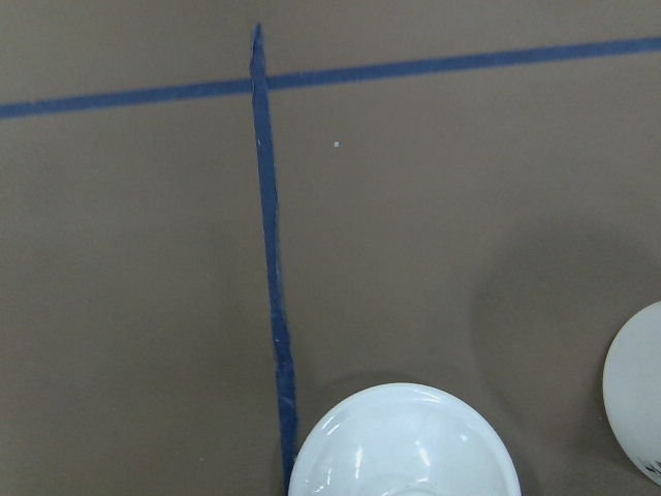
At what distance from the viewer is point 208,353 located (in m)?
0.248

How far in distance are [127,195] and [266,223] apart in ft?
0.256

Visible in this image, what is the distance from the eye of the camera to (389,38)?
271 mm

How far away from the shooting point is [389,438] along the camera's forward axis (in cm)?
23.5

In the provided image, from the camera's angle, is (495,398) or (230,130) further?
(230,130)

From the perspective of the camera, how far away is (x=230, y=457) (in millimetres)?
241

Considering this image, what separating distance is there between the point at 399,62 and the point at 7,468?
296 millimetres

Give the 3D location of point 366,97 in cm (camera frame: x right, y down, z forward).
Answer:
(2.0, -8.5, 26.6)

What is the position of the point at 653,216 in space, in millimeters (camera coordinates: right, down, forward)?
(173, -18, 256)

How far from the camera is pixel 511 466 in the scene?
0.767ft

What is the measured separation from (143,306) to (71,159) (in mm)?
92

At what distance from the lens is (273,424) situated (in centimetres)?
24.3

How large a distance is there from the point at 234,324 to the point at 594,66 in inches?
9.56

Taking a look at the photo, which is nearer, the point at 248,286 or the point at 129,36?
the point at 248,286

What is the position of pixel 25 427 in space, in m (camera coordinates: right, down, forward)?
(-0.155, 0.090, 0.243)

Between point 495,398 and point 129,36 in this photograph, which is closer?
point 495,398

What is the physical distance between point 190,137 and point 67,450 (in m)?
0.174

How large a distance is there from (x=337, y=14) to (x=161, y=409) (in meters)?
0.236

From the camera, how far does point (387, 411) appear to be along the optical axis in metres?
0.237

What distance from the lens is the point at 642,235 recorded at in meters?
0.255

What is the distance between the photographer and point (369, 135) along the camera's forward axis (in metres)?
0.262
